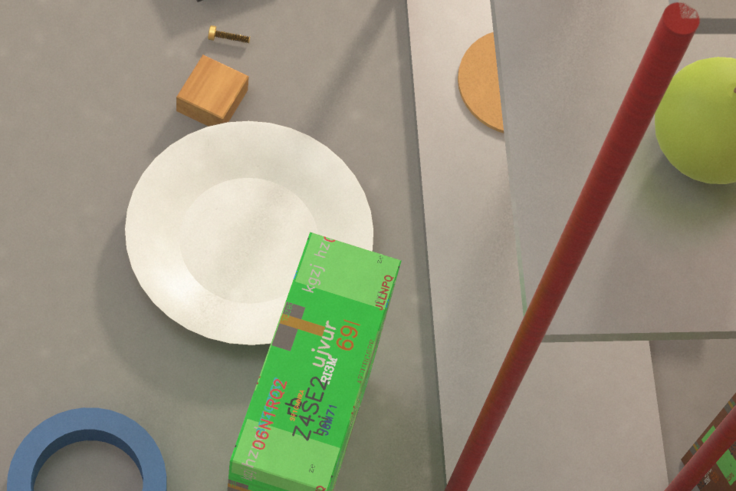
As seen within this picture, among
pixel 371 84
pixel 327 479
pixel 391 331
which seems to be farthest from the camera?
pixel 371 84

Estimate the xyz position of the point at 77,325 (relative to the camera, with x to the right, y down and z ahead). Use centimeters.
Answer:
(-21.0, 5.8, 126.7)

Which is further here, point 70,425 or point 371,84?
point 371,84

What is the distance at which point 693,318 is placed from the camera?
95.6cm

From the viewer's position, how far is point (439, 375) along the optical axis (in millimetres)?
1266

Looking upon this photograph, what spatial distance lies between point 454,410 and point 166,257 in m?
0.24

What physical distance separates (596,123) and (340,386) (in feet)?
0.71

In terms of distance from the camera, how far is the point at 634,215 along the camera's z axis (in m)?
0.98

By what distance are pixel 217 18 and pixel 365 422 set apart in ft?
1.16

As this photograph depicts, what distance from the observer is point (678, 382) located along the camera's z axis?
4.247ft

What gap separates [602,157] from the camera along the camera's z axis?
754 millimetres

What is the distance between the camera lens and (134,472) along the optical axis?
1.22m

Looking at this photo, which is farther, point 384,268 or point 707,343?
point 707,343

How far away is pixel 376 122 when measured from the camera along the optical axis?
136.3 centimetres

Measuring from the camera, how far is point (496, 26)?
1.03m

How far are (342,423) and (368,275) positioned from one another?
0.322ft

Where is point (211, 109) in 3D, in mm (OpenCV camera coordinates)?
(-118, -103, 1327)
